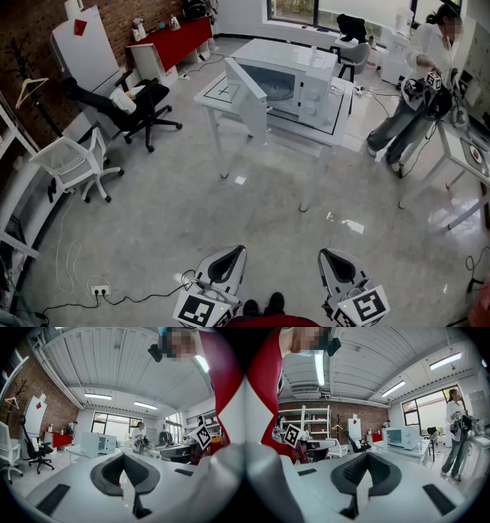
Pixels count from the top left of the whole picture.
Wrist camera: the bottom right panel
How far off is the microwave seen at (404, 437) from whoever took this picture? Somewhere near 54.6 cm.
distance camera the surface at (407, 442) Estimated at 50.3 cm.
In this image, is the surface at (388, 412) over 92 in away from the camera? Yes.
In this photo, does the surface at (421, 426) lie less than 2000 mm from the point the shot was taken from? No.
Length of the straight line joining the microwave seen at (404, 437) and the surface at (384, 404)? It comes to 397.8 cm.
